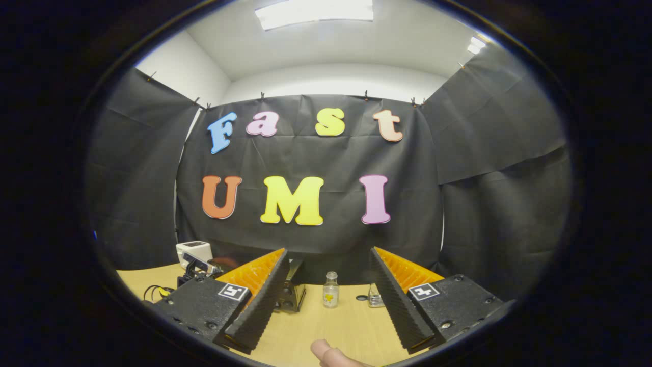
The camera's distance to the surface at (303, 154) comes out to 99.6 centimetres.
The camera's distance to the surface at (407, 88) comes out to 153.8 centimetres.
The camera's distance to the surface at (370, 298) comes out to 50.1 centimetres.
